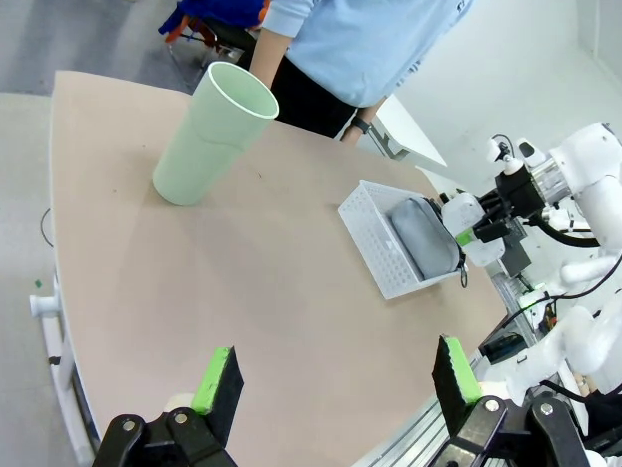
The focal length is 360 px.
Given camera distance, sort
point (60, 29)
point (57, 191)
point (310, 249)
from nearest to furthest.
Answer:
point (57, 191) < point (310, 249) < point (60, 29)

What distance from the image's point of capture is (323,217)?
61.9 centimetres

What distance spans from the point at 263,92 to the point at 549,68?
3.91 metres

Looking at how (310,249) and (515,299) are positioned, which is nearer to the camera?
(310,249)

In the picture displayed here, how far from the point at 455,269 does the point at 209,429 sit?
0.69m

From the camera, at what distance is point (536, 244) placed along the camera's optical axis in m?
3.03

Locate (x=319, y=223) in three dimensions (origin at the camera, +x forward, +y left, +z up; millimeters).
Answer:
(602, -14, 17)

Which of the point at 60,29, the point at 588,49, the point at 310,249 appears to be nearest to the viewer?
the point at 310,249

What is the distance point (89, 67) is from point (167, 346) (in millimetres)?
1960

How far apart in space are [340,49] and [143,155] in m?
0.52

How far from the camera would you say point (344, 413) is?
40.1cm

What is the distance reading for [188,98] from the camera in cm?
55.9

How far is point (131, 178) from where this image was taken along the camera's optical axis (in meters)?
0.39

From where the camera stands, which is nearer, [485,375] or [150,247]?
[150,247]

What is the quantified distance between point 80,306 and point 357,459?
344 mm

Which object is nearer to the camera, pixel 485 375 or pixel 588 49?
pixel 485 375

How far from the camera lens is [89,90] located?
1.363 feet

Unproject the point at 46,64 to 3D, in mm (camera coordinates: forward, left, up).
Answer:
(1370, 1368, 885)

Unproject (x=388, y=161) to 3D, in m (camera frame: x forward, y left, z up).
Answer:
(1.028, -0.226, 0.210)

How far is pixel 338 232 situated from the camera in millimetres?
627

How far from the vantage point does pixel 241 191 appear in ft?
1.69

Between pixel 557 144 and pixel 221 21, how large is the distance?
10.335ft

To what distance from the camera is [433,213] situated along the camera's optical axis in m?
0.76
